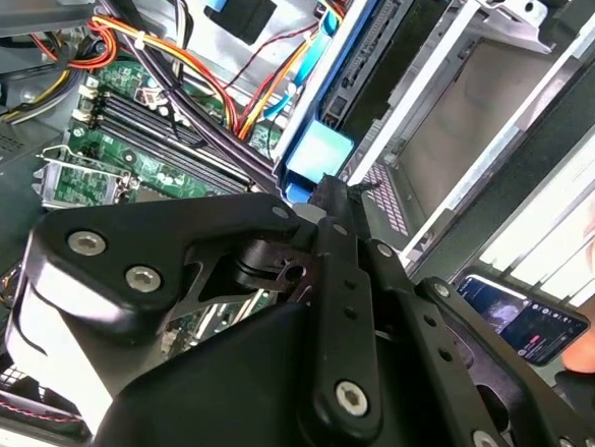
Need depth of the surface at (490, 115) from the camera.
It's 22.4 centimeters away.
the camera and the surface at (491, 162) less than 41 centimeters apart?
Yes
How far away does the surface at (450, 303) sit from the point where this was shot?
About 11.3 centimeters.
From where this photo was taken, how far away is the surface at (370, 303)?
Its depth is about 9.0 centimeters.
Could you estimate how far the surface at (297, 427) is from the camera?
I'd say 6.3 centimeters.
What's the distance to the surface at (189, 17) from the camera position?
Estimated at 25.5 centimeters.
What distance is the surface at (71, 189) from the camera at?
36.0 centimeters or so.
